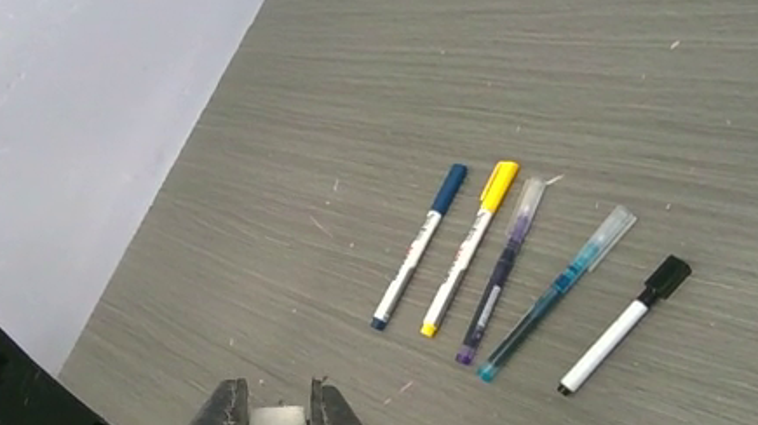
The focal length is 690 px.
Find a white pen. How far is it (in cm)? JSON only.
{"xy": [675, 269], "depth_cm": 39.7}
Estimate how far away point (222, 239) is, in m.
0.670
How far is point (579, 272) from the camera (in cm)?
43.7
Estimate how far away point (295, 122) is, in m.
0.671
